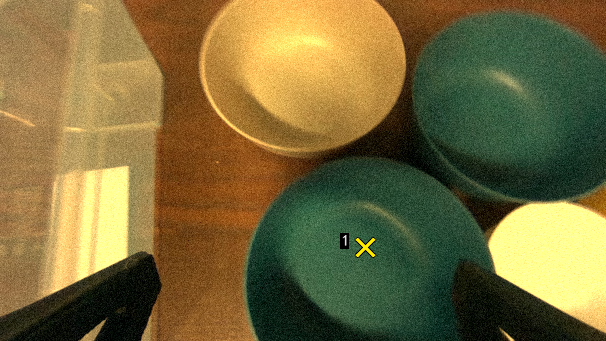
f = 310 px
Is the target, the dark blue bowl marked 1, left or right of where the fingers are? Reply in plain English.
With the gripper as reference, the dark blue bowl marked 1 sits to the right.
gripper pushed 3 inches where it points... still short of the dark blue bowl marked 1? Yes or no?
Yes.
